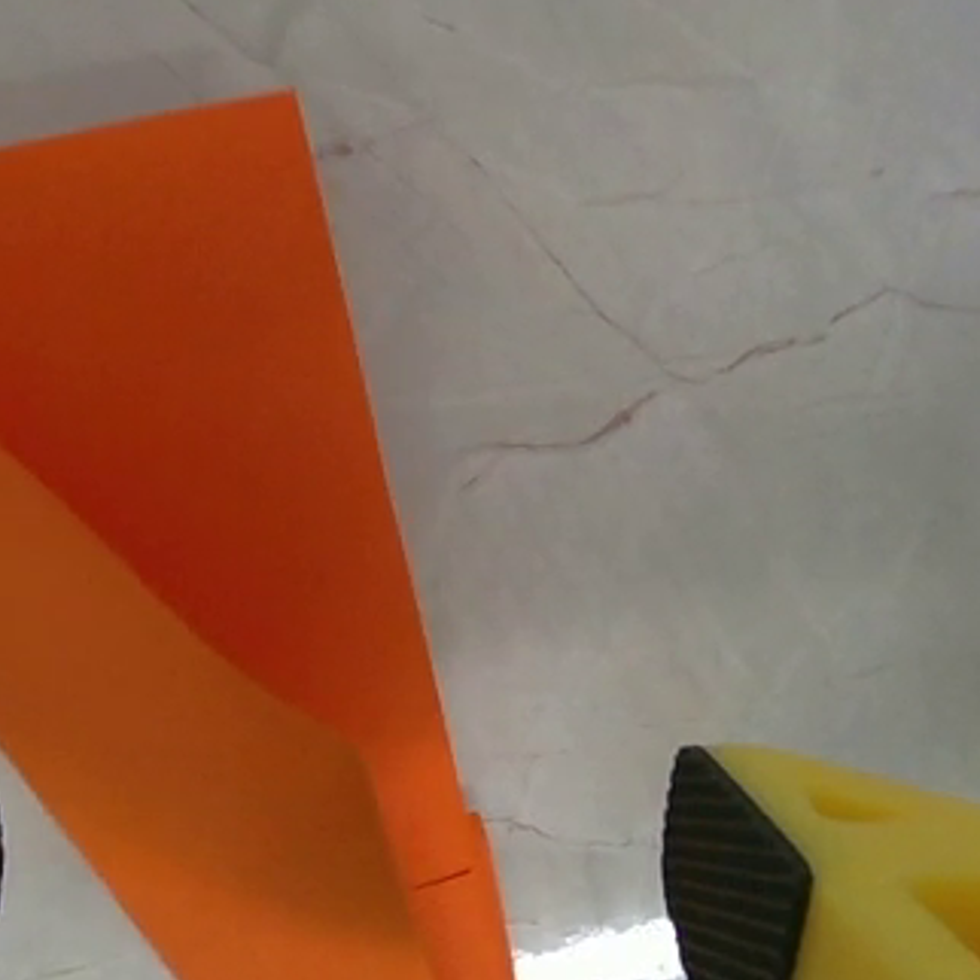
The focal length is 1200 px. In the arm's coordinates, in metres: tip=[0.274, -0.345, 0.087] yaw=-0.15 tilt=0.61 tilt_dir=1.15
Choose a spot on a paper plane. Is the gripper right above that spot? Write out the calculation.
Paper plane: at (141, 540)
Spot straight below the gripper: (238, 696)
Offset right in the image ≈ -0.012 m
Offset up in the image ≈ 0.019 m
Image right, in the arm's axes = (cos(yaw), sin(yaw)) = (cos(-0.15), sin(-0.15)) = (0.989, -0.149)
Image up, in the arm's axes = (-sin(yaw), cos(yaw)) = (0.149, 0.989)
Move = offset right × image right + offset up × image up = -0.012 × (0.989, -0.149) + 0.019 × (0.149, 0.989) = (-0.009, 0.021) m
Goal = tip + move = (0.274, -0.345) + (-0.009, 0.021) = (0.265, -0.324) m
Length of the move = √((-0.009)² + 0.021²) = 0.023 m
Lined up (within 0.02 m)? 0.023 ≥ 0.02, so no
